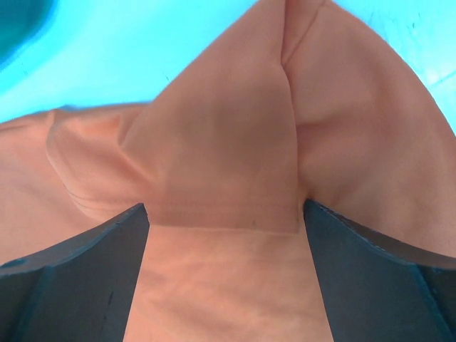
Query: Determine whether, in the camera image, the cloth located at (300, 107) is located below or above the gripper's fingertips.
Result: Above.
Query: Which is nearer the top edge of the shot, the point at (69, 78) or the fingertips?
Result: The point at (69, 78).
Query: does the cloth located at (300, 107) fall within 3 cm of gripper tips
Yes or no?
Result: No.
